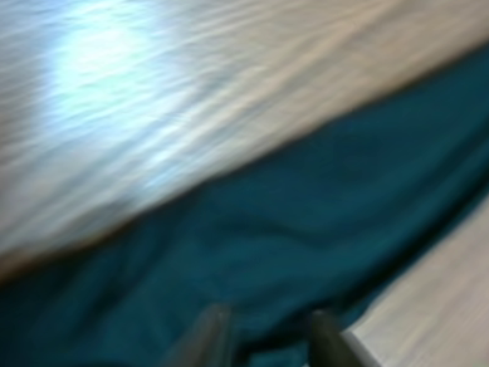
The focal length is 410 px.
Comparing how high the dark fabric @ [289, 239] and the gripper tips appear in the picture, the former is higher.
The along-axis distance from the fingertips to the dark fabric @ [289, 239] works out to 16.5 centimeters.
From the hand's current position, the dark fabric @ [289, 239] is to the right.
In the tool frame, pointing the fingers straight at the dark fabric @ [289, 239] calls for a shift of 1.2 centimeters right and 9.1 centimeters down.
